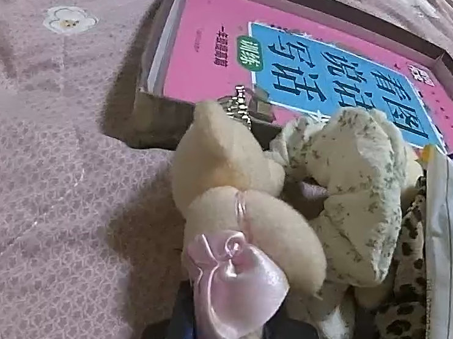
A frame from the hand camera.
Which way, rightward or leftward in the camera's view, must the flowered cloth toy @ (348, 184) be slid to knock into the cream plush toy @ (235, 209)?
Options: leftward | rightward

leftward

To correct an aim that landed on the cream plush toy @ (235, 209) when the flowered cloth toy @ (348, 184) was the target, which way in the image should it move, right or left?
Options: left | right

right

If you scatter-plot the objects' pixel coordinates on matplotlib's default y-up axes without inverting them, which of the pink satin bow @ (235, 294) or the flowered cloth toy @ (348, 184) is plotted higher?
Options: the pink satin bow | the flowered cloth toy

the pink satin bow

